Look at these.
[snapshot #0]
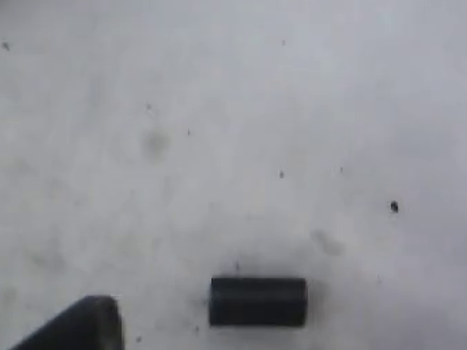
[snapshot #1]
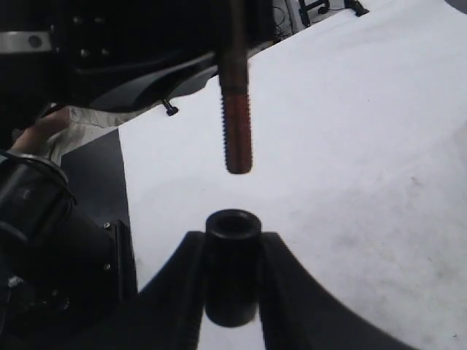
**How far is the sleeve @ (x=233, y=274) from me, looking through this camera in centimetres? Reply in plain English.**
The sleeve @ (x=233, y=274) has a depth from the camera of 10.6 cm.

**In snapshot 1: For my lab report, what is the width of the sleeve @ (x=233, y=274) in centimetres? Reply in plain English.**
The sleeve @ (x=233, y=274) has a width of 1.5 cm.

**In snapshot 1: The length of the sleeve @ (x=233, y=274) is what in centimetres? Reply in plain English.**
At full length, the sleeve @ (x=233, y=274) measures close to 3.7 cm.

